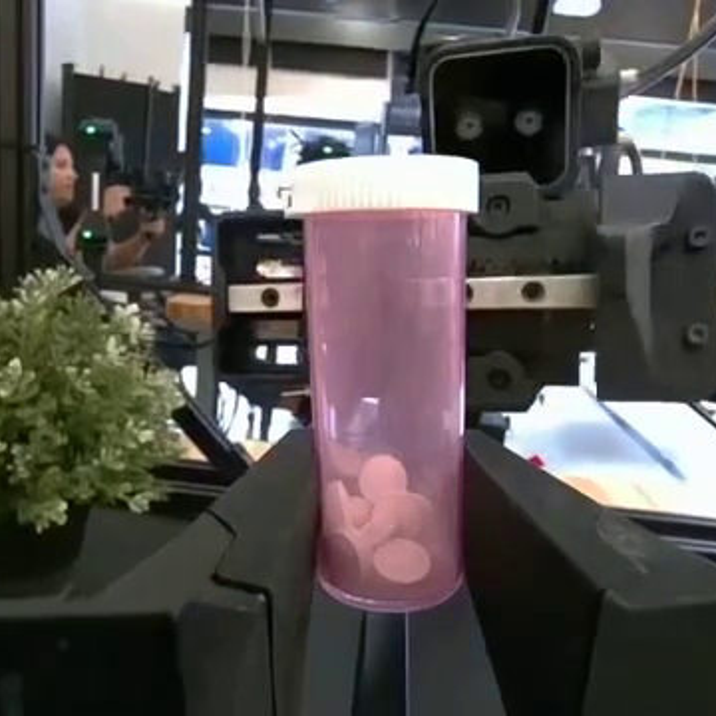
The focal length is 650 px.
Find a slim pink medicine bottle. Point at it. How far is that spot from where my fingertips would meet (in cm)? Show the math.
Where the fingertips would meet: pixel (402, 463), depth ≈ 10.9 cm
Slim pink medicine bottle: pixel (384, 400), depth ≈ 8.8 cm
Forward = object depth - fingertip depth = 8.8 - 10.9 = -2.1 cm
Right of the fingertips ≈ -0.4 cm
Down from the fingertips ≈ -1.2 cm
Distance = sqrt(forward^2 + right^2 + down^2) = sqrt((-2.1)^2 + (-0.4)^2 + (-1.2)^2) = 2.5 cm
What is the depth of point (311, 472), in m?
0.089
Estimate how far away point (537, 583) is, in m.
0.076
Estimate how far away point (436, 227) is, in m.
0.085
